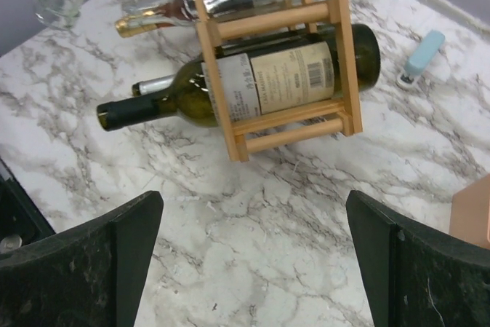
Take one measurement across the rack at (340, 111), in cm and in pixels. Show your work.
Real span ~ 12.9 cm
Opposite edges: (208, 72), (354, 55)
Apparent span = sqrt((354 - 208)**2 + (72 - 55)**2) = 147 px
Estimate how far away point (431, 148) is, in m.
0.462
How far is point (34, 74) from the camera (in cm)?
54.6
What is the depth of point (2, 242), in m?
0.428
